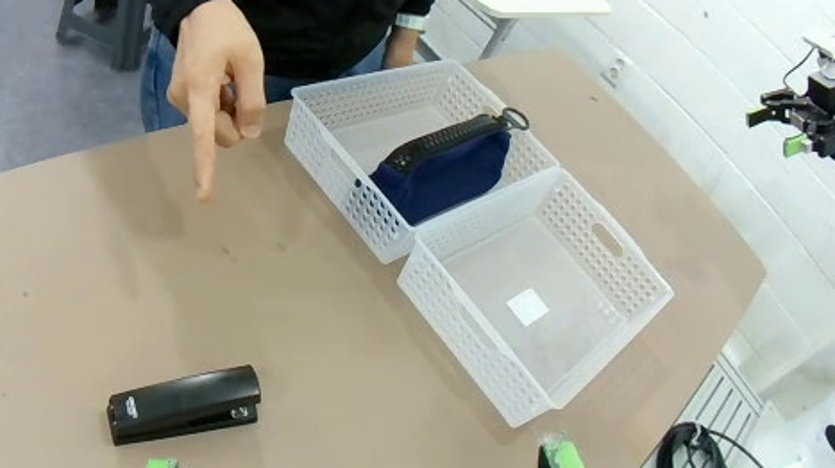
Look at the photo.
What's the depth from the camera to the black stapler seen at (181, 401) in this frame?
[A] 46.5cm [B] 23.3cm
A
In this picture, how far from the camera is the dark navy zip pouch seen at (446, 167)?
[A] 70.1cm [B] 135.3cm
A
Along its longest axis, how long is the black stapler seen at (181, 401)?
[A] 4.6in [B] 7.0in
A
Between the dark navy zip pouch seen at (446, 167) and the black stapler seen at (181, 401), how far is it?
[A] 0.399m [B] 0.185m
A
